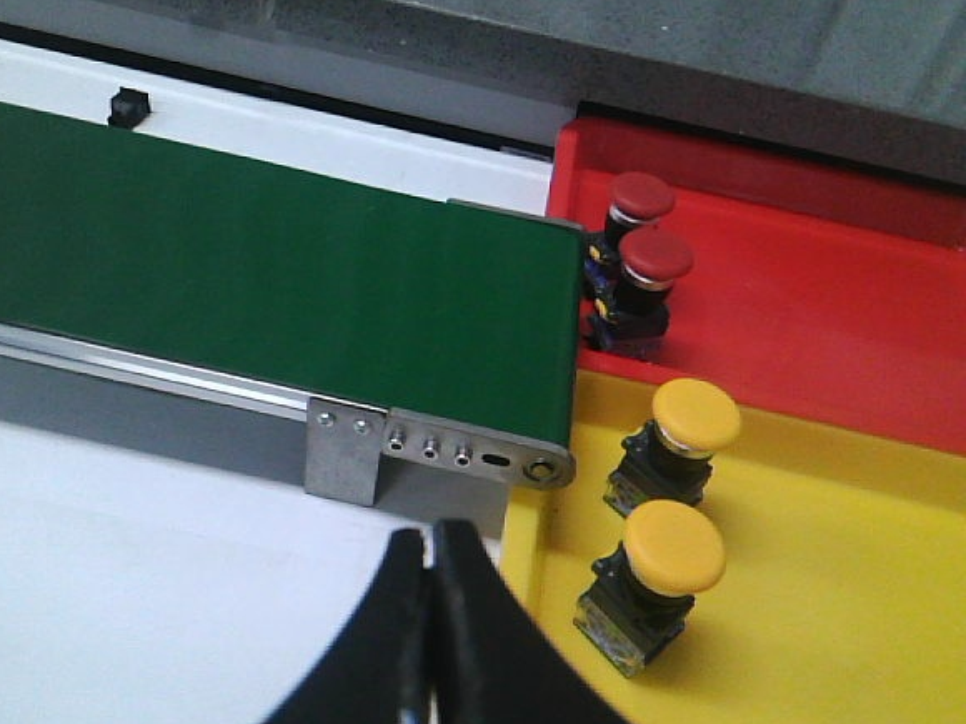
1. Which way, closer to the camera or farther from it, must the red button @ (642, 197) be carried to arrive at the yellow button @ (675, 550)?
closer
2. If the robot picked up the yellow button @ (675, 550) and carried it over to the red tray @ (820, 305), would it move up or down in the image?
up
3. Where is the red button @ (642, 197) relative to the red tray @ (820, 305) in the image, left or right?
left
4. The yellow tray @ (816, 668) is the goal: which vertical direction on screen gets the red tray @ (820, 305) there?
down
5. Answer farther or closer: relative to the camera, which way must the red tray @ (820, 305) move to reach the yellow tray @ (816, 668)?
closer
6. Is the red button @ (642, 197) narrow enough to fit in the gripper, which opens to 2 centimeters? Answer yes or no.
no
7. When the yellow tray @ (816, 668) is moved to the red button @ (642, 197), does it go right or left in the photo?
left
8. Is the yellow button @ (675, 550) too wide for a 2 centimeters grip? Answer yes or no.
yes
